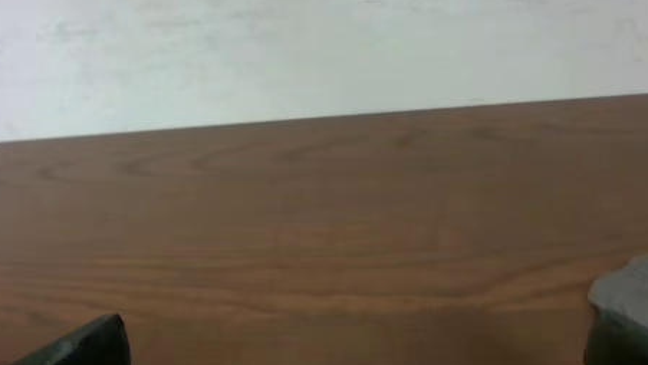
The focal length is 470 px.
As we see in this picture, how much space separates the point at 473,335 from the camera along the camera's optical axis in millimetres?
288

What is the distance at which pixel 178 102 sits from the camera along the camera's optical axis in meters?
0.63

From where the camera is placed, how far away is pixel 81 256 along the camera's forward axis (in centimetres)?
42.7

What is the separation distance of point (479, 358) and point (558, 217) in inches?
6.30

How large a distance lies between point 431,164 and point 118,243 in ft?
1.01

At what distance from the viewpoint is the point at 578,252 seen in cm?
33.5

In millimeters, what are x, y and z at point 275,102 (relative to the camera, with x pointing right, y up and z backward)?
(-62, 104, -613)

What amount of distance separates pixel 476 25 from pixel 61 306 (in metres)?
0.50

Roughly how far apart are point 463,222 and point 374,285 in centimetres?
10.2

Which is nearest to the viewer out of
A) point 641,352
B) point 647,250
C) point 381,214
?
point 641,352

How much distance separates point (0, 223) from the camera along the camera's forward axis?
19.63 inches

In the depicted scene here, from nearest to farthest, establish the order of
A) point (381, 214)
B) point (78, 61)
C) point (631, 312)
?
point (631, 312) < point (381, 214) < point (78, 61)

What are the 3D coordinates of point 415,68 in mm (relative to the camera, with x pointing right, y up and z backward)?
(113, 140, -563)

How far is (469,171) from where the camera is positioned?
17.83 inches

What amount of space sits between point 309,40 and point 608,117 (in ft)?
1.18

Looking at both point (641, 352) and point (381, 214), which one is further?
point (381, 214)

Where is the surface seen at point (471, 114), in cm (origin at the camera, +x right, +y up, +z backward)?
(18.3, 8.4, -56.2)

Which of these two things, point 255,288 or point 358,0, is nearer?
point 255,288

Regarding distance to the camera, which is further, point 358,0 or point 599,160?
point 358,0

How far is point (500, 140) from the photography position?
0.50m

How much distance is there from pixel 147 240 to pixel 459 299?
27.9 cm

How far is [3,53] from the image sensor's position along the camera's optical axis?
63.3 cm

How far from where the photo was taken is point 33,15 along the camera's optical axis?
0.60 meters
